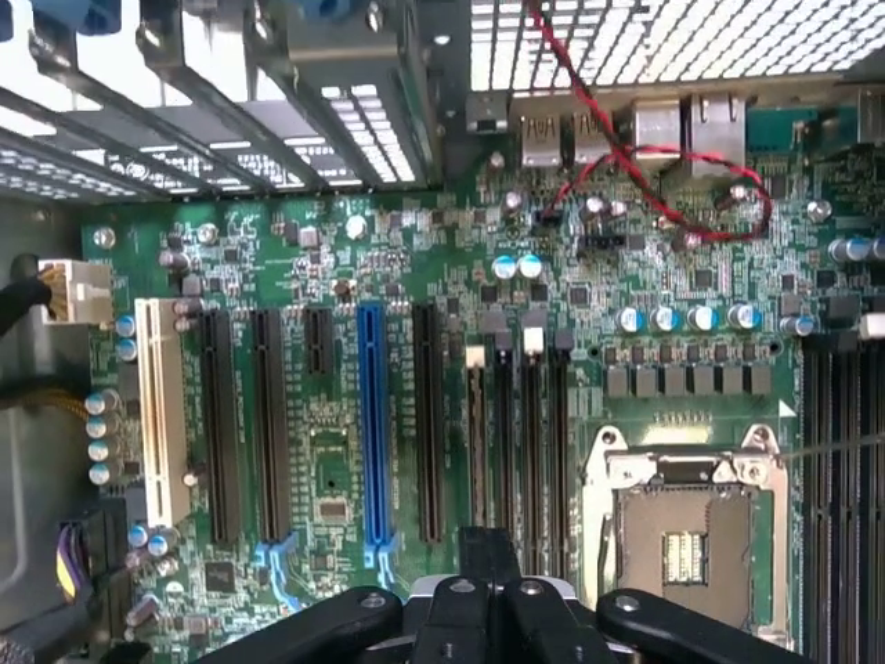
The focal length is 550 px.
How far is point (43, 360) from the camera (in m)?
0.202
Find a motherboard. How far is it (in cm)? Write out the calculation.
Location: (342, 379)
Edges: (99, 393), (875, 377)
Size in the image = sqrt((875 - 99)^2 + (393 - 377)^2) = 776 px
Actual size: about 29.3 cm
Distance = focal length * actual size / size in the image = 550 * 29.3 / 776 = 20.8 cm
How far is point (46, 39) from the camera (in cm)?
9.8
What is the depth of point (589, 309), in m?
0.206
